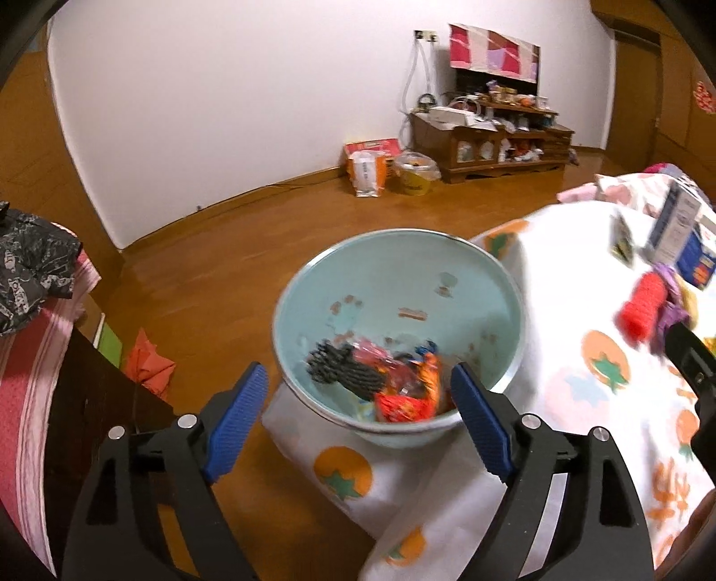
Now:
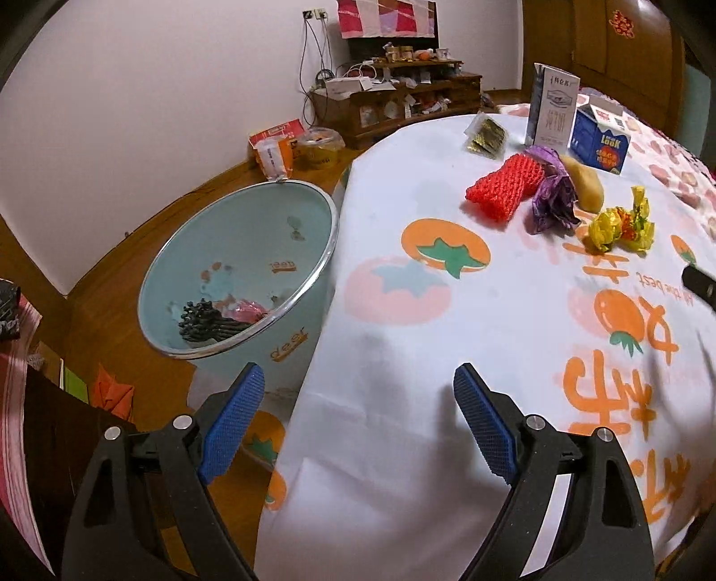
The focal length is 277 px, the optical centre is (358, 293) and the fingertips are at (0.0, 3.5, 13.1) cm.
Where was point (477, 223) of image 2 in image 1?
[623, 340]
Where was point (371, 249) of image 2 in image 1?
[562, 357]
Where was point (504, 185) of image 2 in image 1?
[646, 308]
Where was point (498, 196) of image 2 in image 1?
[643, 319]
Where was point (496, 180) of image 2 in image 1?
[642, 303]
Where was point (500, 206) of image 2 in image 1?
[643, 331]
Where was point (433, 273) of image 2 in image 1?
[601, 387]
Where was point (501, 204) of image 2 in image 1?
[644, 327]
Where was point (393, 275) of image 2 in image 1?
[578, 386]
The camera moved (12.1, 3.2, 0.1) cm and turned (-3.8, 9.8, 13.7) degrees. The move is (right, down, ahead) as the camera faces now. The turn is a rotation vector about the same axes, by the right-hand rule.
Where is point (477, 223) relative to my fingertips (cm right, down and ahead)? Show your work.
Match in image 1: (623, 340)
Lens distortion: too large to triangulate
Depth by eye ≈ 20.0 cm
Right of the camera ≈ 9.4 cm
Down from the camera ≈ -5.6 cm
Offset = (right, down, depth) − fingertips = (9.4, -5.6, 20.0) − (0.0, 3.5, 13.1) = (9.4, -9.1, 6.9) cm
If I closed now, would that point be between the fingertips? no
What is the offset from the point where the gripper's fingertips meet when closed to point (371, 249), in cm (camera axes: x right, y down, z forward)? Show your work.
Match in image 1: (562, 357)
Lens distortion: too large to triangulate
Depth by eye ≈ 19.1 cm
Right of the camera = (x − centre x) × depth ÷ focal length = (371 − 358) × 19.1 ÷ 277 = 0.9 cm
Down from the camera = (y − centre y) × depth ÷ focal length = (249 − 293) × 19.1 ÷ 277 = -3.0 cm
Offset = (right, down, depth) − fingertips = (0.9, -3.0, 19.1) − (0.0, 3.5, 13.1) = (0.9, -6.5, 6.0) cm
If I closed now, would that point be between the fingertips? no
